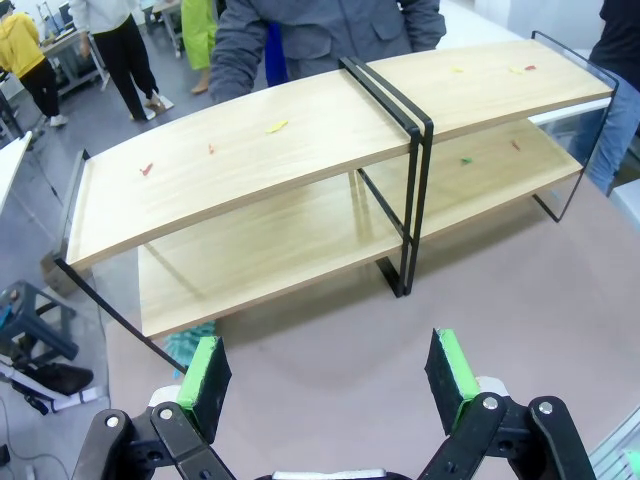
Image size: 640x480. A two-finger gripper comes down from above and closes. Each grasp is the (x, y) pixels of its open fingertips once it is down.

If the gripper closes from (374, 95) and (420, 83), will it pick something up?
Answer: No

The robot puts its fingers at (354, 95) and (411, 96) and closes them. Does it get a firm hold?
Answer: Yes

